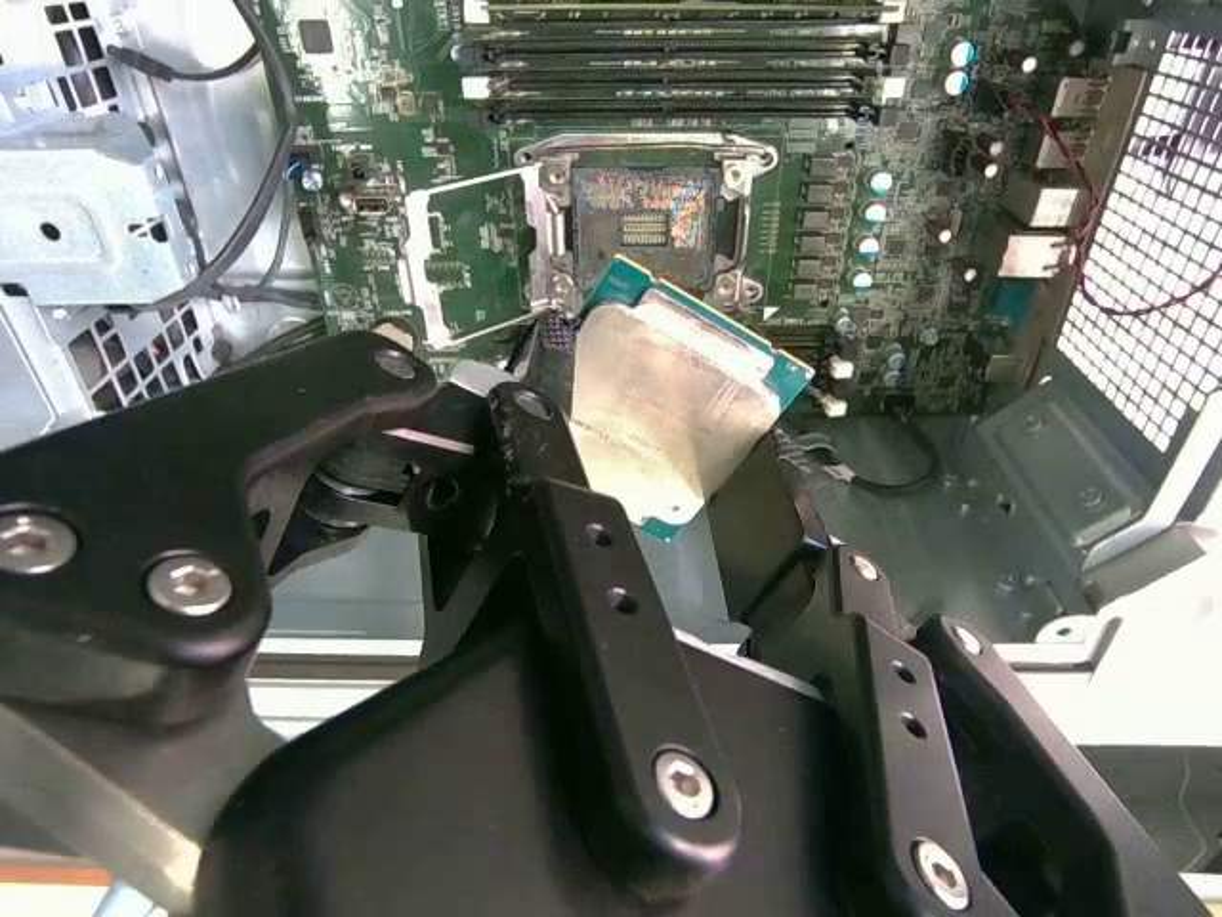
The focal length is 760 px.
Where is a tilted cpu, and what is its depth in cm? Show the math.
Pixel: (669, 409)
Edge pixels: (573, 350), (742, 458)
Apparent size = sqrt((742 - 573)^2 + (458 - 350)^2) = 201 px
True size ≈ 4.0 cm
Distance from the camera = focal length * true size / apparent size = 760 * 4.0 / 201 = 15.1 cm
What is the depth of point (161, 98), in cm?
29.8
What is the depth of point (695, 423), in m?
0.148
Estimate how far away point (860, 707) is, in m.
0.084
